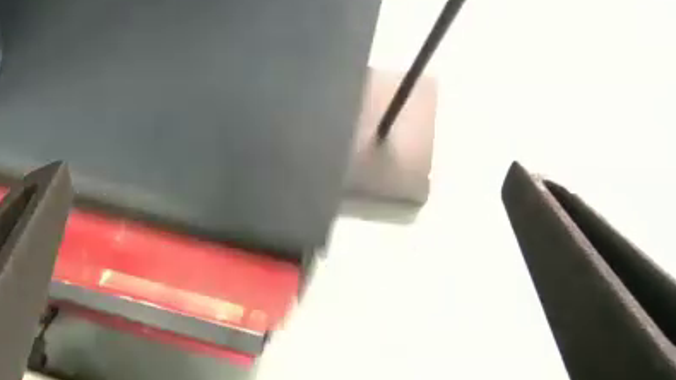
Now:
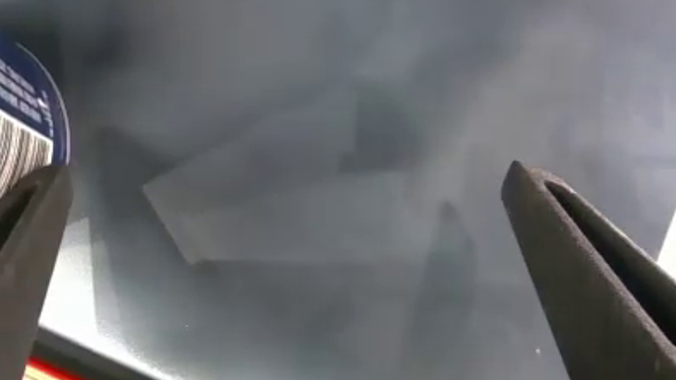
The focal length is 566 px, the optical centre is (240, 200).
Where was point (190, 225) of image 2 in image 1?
[99, 72]
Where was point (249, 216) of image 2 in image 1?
[136, 61]
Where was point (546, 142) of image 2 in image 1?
out of view
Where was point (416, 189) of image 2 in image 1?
[240, 29]
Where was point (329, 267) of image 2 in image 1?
[190, 82]
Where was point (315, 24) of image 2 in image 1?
out of view
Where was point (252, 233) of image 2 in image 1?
[139, 70]
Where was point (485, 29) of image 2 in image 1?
out of view
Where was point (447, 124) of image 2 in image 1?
out of view
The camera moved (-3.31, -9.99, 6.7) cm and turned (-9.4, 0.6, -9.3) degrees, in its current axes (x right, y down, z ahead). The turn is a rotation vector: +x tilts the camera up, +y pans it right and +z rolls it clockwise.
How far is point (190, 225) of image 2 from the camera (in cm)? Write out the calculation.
Same point in image 1: (99, 72)
Lens distortion: small
Without the rotation = (99, 72) rotated by (9.4, -0.6, 9.3) degrees = (116, -54)
Disparity in y = -54 - 225 = -279 px
Pixels from centre = -54 - 200 = -254 px
Depth = (focal length * move down - pixels from centre * move ahead) / disparity = (566 * (-9.99) - (-254) * 6.7) / (-279) = (-5654.34 - (-1701.8)) / (-279) = -3952.54 / (-279) = 14.2 cm
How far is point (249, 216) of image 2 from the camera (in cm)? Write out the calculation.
Same point in image 1: (136, 61)
Lens distortion: small
Without the rotation = (136, 61) rotated by (9.4, -0.6, 9.3) degrees = (157, -59)
Disparity in y = -59 - 216 = -275 px
Pixels from centre = -59 - 200 = -259 px
Depth = (focal length * move down - pixels from centre * move ahead) / disparity = (566 * (-9.99) - (-259) * 6.7) / (-275) = (-5654.34 - (-1735.3)) / (-275) = -3919.04 / (-275) = 14.3 cm
